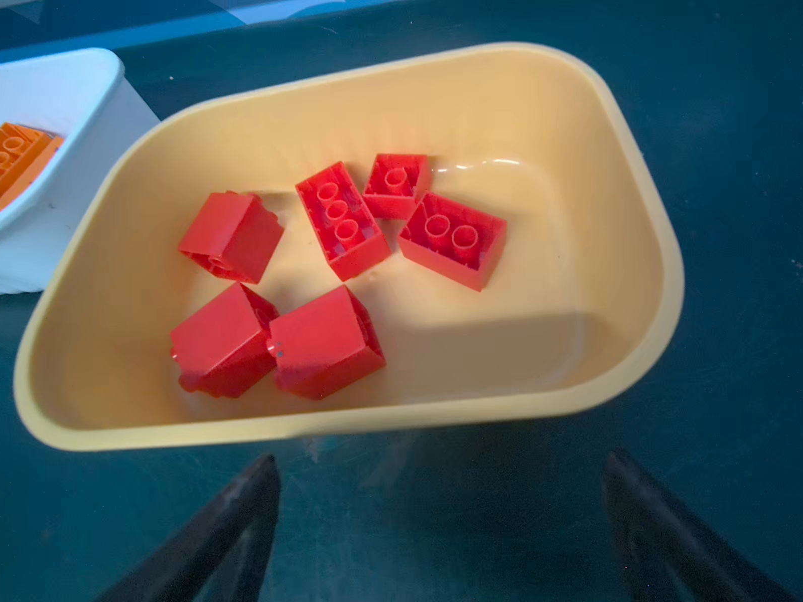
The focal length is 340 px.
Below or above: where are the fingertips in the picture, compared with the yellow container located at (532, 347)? In the picture, the fingertips are below the yellow container located at (532, 347).
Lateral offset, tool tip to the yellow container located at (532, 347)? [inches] Maybe 2.0 inches right.
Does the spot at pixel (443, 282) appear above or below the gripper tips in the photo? In the photo, the spot at pixel (443, 282) is above the gripper tips.
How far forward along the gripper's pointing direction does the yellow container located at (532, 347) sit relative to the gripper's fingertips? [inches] Approximately 3.0 inches.
